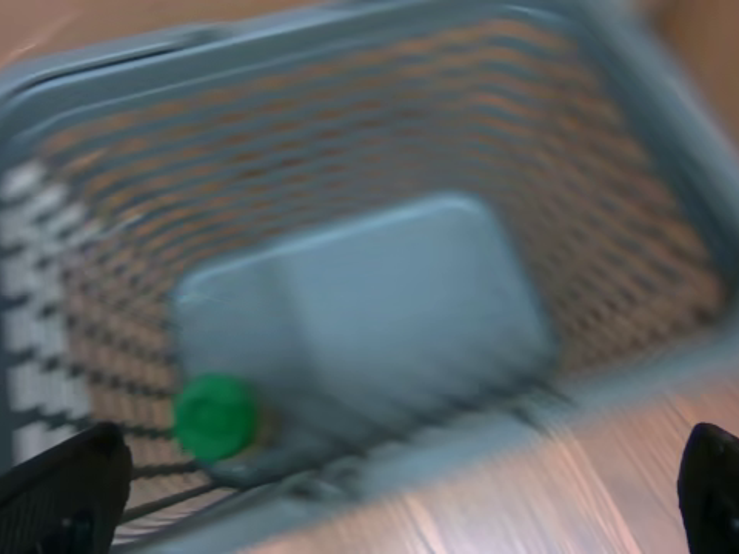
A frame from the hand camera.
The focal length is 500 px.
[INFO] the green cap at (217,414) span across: 6.5 cm
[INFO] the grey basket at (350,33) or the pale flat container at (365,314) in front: the grey basket
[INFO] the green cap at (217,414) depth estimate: 38.5 cm
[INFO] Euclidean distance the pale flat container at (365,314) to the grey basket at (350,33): 26.3 cm
